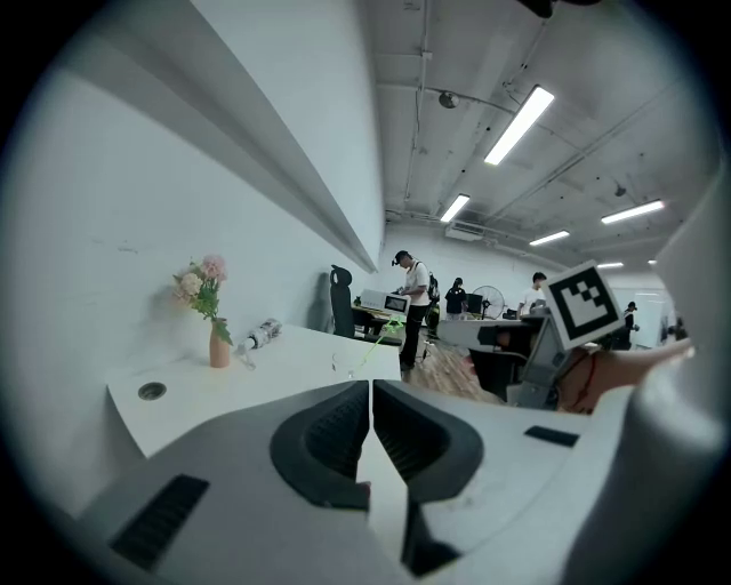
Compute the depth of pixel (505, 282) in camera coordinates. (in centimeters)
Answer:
Approx. 460.6cm
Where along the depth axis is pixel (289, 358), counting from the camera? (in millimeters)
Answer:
Approx. 531mm
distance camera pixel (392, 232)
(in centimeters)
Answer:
Approx. 500.0cm
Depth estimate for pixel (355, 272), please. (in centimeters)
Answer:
Approx. 270.0cm
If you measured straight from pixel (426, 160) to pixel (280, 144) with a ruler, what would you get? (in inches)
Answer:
Approx. 120.4in
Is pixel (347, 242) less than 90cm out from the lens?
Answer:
No
